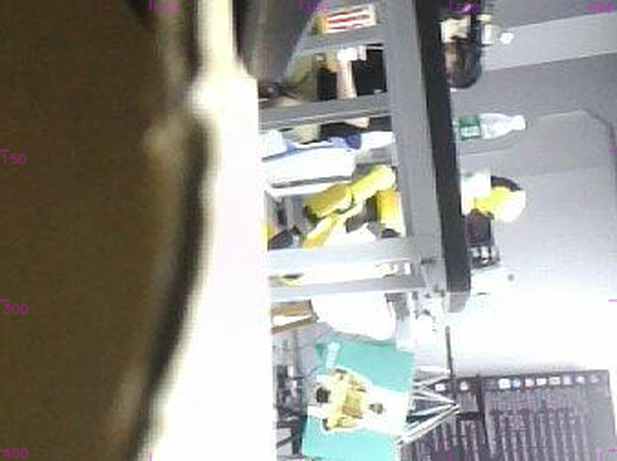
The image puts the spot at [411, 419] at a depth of 11.3 ft.
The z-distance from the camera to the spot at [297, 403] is 11.0 ft.
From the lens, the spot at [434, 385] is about 12.2 ft away.
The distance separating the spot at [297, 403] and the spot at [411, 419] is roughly 1.5 ft.
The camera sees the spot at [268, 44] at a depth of 0.3 ft.
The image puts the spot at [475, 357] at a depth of 17.6 ft.
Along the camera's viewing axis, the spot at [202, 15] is 0.3 ft out.
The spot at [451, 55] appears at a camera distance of 8.9 ft.
